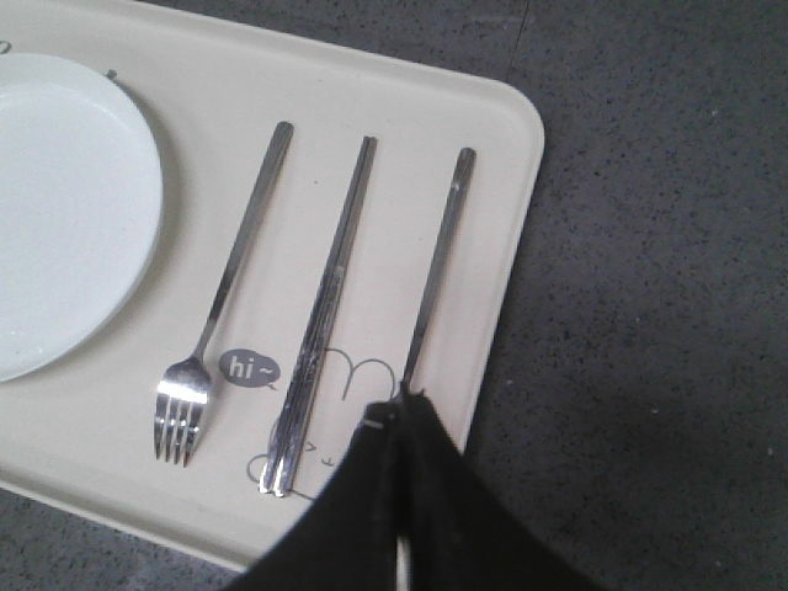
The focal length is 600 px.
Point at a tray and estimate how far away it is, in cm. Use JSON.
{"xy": [212, 83], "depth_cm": 34.3}
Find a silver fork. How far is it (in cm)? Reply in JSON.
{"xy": [185, 387], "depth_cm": 28.8}
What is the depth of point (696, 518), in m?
0.28
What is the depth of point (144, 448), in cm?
29.7
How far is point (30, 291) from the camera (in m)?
0.32
